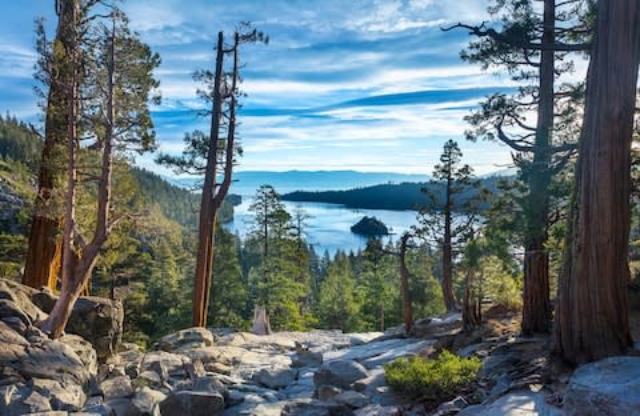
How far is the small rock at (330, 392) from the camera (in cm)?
744.5
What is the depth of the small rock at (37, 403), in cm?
616.6
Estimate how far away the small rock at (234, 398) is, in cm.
755.1
